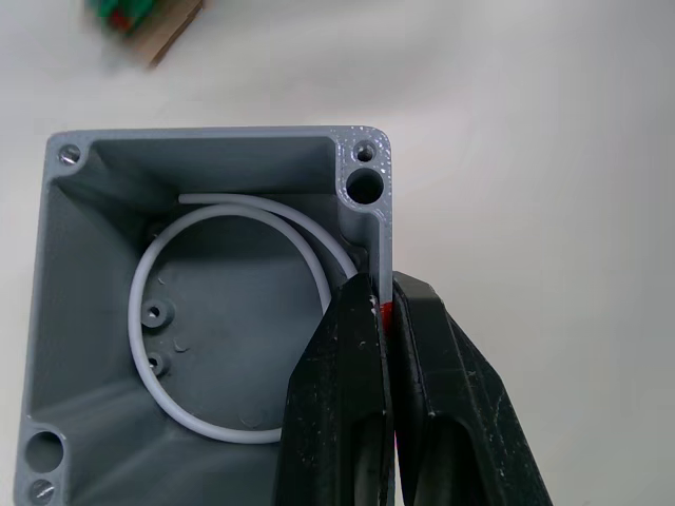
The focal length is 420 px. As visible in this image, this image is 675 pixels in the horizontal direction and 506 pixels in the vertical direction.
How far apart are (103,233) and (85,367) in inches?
1.27

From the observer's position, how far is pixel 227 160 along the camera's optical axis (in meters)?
0.095

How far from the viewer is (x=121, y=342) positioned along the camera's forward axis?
0.108 metres

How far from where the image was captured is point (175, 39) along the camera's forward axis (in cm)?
13.7

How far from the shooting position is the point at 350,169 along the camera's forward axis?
8.4 cm

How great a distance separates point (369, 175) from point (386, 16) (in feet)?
0.277

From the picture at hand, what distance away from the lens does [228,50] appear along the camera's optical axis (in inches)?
5.38

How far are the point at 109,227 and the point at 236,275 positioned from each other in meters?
0.035

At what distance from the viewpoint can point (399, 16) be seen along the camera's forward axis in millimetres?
140

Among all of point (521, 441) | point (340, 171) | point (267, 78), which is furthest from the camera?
point (267, 78)

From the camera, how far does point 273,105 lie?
0.435ft

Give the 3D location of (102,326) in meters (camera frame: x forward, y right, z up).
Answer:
(0.102, -0.059, -0.019)

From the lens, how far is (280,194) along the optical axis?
119 mm

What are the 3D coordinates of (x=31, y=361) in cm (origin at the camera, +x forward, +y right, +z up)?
(8.2, -6.2, -2.2)

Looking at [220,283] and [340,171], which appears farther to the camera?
[220,283]

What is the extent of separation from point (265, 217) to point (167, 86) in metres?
0.059

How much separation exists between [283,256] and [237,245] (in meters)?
0.013

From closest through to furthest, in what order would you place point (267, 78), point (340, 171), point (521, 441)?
point (521, 441) < point (340, 171) < point (267, 78)

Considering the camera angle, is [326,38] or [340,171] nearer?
[340,171]

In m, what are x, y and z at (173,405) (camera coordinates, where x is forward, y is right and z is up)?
(0.108, -0.044, -0.041)

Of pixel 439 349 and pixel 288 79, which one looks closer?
pixel 439 349

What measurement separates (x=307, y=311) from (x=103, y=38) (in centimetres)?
11.3

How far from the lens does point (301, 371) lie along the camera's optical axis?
0.065 metres
